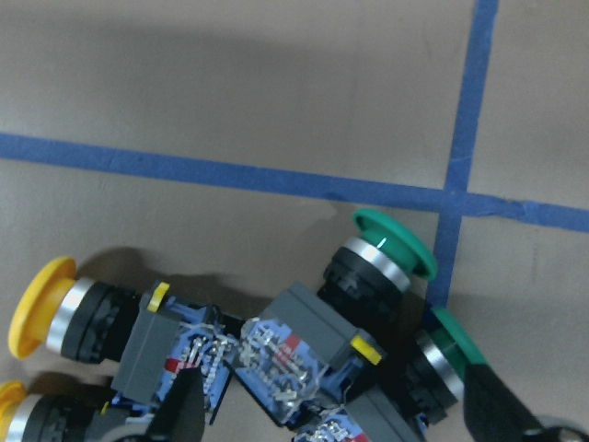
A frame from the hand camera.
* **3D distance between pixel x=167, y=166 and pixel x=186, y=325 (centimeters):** 6.6
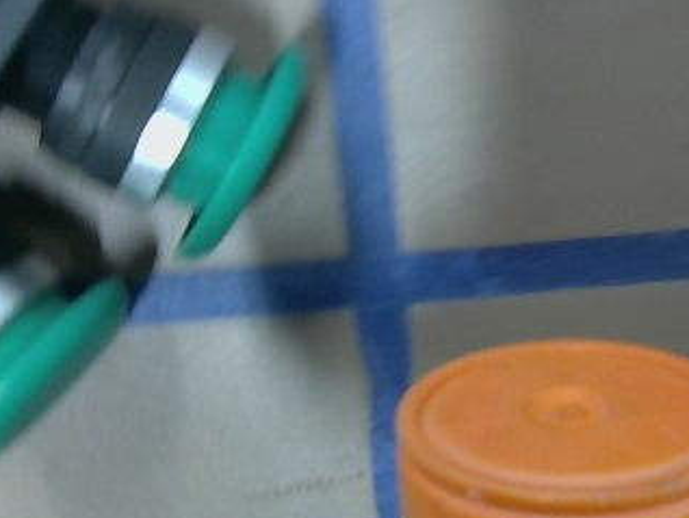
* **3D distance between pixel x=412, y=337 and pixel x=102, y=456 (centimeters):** 6.5
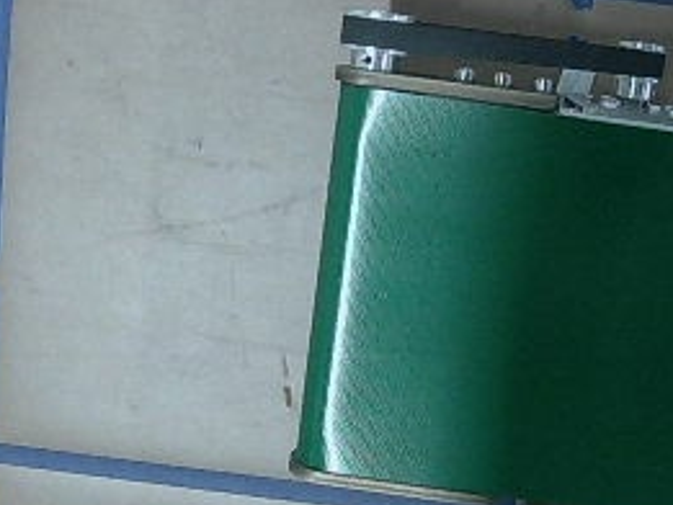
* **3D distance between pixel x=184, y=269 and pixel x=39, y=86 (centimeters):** 9.9
